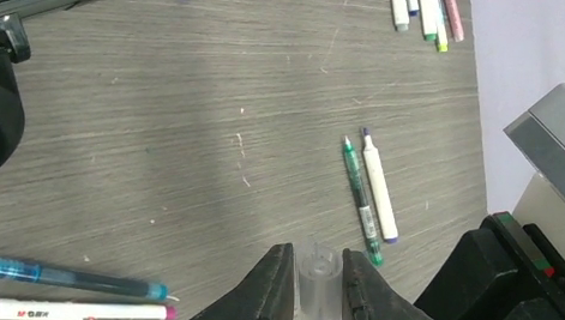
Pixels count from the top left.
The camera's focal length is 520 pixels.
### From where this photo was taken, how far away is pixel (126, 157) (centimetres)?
31.4

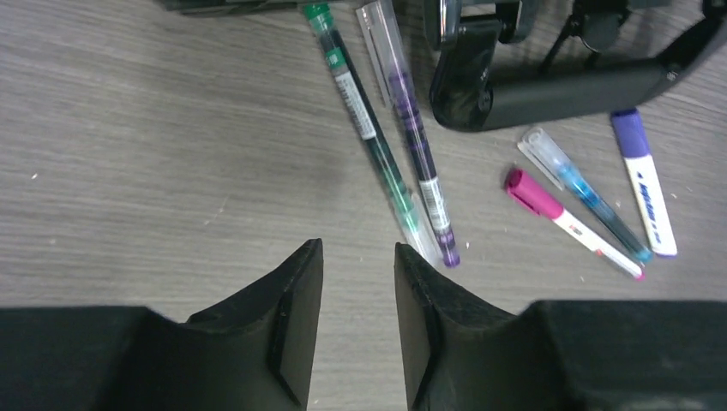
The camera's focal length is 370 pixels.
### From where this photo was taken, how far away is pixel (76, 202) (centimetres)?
15.7

